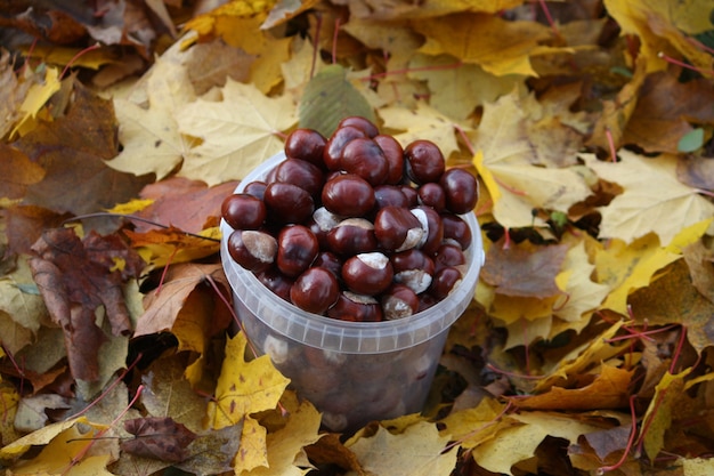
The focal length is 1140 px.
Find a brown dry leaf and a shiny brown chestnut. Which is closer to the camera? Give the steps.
Brown dry leaf: at (83, 290), depth ≈ 72.2 cm
Shiny brown chestnut: at (348, 195), depth ≈ 63.7 cm
Depths: 63.7 < 72.2
Answer: shiny brown chestnut
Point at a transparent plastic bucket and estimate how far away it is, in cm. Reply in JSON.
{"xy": [350, 348], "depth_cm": 64.8}
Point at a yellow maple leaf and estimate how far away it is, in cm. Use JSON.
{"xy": [485, 41], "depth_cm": 88.0}
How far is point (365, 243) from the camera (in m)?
0.639
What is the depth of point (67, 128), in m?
0.787
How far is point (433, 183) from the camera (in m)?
0.685
